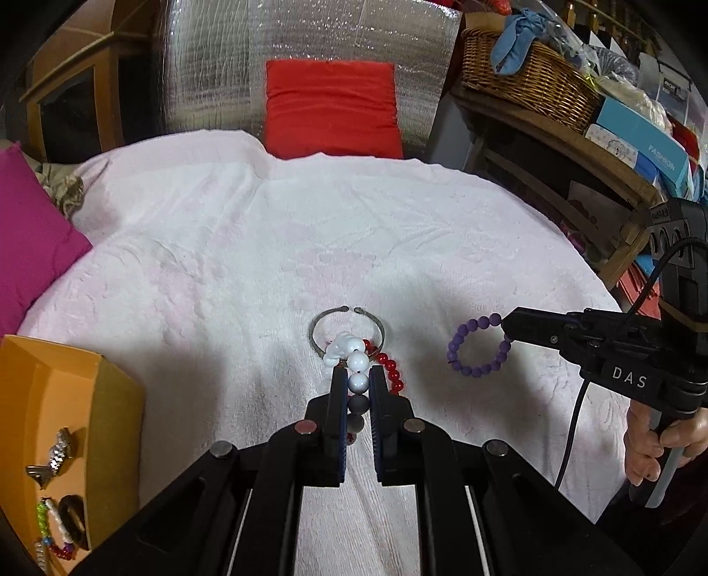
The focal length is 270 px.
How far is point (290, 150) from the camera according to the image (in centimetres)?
60.7

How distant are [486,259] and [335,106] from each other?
607 mm

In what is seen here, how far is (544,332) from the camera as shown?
136 mm

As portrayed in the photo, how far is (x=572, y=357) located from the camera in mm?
108

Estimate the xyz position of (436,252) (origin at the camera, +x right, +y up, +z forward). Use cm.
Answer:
(10.4, 6.4, 32.7)

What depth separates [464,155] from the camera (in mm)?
989

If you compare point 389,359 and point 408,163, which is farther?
point 408,163

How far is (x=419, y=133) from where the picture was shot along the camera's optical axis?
864 mm

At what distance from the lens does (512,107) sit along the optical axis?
0.51 metres

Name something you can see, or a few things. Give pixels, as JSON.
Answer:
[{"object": "wicker basket", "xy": [531, 75]}, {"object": "white bead bracelet", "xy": [357, 361]}, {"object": "orange box", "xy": [49, 399]}]

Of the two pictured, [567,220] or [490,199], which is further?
[567,220]

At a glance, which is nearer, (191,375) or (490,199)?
(191,375)

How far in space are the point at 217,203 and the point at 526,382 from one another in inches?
18.37

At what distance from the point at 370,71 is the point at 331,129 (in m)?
0.28

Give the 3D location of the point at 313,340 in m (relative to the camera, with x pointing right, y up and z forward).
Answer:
(-0.033, -0.031, 0.224)

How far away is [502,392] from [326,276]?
0.672ft

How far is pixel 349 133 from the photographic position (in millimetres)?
634

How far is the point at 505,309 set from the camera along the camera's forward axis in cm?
28.1
